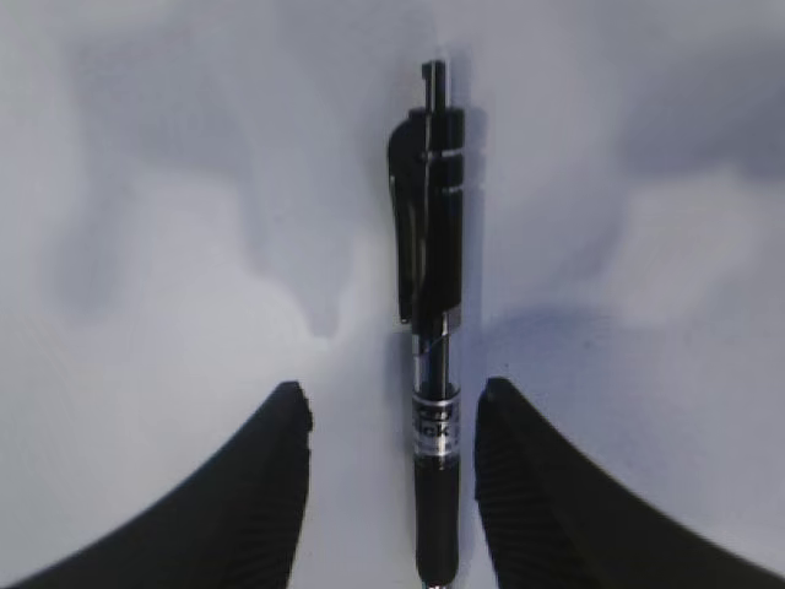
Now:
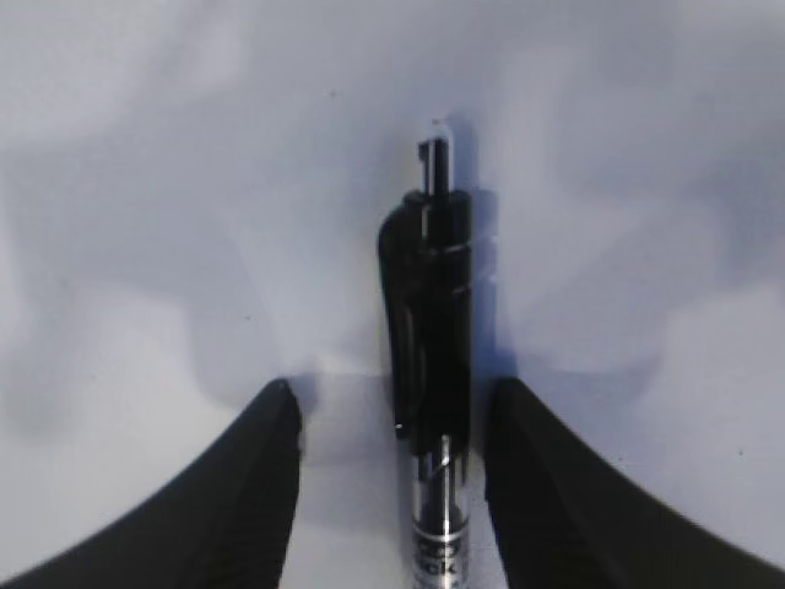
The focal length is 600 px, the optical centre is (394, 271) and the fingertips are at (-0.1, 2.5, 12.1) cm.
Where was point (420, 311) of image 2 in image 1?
[421, 207]
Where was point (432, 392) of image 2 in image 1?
[431, 278]
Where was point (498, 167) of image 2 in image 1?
[487, 88]
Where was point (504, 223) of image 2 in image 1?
[492, 139]
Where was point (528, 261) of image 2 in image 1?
[511, 171]
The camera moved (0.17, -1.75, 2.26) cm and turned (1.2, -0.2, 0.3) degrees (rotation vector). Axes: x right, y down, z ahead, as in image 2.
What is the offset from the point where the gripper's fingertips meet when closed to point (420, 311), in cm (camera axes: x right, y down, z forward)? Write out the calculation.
Match in image 1: (421, 207)
Lens distortion: small
Corrected for the turn = (421, 207) rotated by (-1.2, 0.2, -0.3) degrees = (423, 220)
Shift in y = 220 − 311 = -91 px
Pixels from centre = 220 − 271 = -51 px
Depth = (focal length × move down − pixels from centre × move ahead) / shift = (600 × (-1.75) − (-51) × 2.26) / (-91) = (-1050 − (-115.26)) / (-91) = -934.74 / (-91) = 10.3 cm
Right of the camera = (x − centre x) × depth / focal length = (420 − 394) × 10.3 / 600 = 0.4 cm
Down from the camera = (y − centre y) × depth / focal length = (311 − 271) × 10.3 / 600 = 0.7 cm
From the fingertips = (right, down, depth) − fingertips = (0.4, 0.7, 10.3) − (-0.1, 2.5, 12.1) = (0.5, -1.8, -1.8) cm
Is that point where the fingertips would close? no
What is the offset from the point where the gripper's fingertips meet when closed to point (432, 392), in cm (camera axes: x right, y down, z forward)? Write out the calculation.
Match in image 1: (431, 278)
Lens distortion: small
Corrected for the turn = (431, 278) rotated by (-1.2, 0.2, -0.3) degrees = (433, 290)
Shift in y = 290 − 392 = -102 px
Pixels from centre = 290 − 271 = 19 px
Depth = (focal length × move down − pixels from centre × move ahead) / shift = (600 × (-1.75) − 19 × 2.26) / (-102) = (-1050 − 42.94) / (-102) = -1092.94 / (-102) = 10.7 cm
Right of the camera = (x − centre x) × depth / focal length = (432 − 394) × 10.7 / 600 = 0.7 cm
Down from the camera = (y − centre y) × depth / focal length = (392 − 271) × 10.7 / 600 = 2.2 cm
From the fingertips = (right, down, depth) − fingertips = (0.7, 2.2, 10.7) − (-0.1, 2.5, 12.1) = (0.8, -0.3, -1.4) cm
Is that point where the fingertips would close? yes
